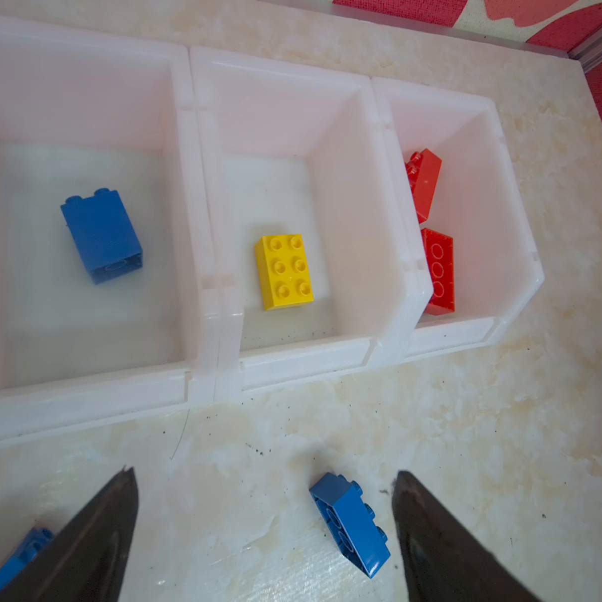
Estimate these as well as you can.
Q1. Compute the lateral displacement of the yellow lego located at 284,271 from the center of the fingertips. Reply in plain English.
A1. That's 0.016 metres to the right.

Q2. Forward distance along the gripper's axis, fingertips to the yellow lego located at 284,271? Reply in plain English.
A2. 0.155 metres.

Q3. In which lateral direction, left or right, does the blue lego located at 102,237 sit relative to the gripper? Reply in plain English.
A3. Should be left.

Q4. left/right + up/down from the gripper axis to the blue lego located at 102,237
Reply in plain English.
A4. You'd move 0.090 metres to the left and 0.029 metres up.

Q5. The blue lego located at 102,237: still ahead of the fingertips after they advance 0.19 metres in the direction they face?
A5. No

